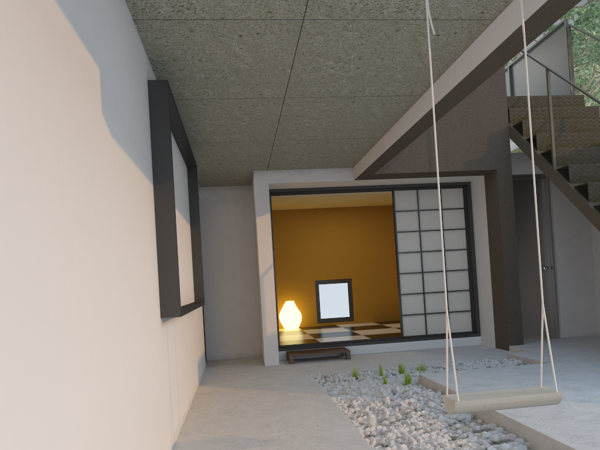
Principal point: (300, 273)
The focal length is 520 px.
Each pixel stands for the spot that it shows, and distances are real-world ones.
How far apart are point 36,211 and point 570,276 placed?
638cm

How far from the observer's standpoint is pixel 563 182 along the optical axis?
194 inches

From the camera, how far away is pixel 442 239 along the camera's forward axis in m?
2.14

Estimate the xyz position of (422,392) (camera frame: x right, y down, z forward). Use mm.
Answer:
(933, 904, 3932)

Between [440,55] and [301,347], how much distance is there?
3.89 metres

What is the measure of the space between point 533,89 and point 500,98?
1884 millimetres

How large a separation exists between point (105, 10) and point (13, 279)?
1.34 metres

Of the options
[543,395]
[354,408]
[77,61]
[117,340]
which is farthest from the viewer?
[354,408]

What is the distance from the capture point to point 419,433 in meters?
3.05

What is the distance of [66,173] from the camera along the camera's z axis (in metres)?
1.33

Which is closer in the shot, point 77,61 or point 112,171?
point 77,61

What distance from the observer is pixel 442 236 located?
2.14 m

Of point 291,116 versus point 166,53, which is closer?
point 166,53

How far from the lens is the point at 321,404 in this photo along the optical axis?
3788mm

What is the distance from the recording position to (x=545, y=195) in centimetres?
630

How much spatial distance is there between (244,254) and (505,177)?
3.23 m

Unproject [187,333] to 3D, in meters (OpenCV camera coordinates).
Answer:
(-0.89, 0.47, 4.10)

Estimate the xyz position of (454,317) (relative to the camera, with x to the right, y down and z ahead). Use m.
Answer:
(1.95, 0.55, 6.52)

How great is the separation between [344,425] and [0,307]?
2.59 metres

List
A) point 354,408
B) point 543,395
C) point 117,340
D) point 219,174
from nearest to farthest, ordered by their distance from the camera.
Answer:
point 117,340 < point 543,395 < point 354,408 < point 219,174

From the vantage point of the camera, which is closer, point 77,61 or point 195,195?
point 77,61

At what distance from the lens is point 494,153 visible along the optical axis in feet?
19.1

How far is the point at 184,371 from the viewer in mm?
3748
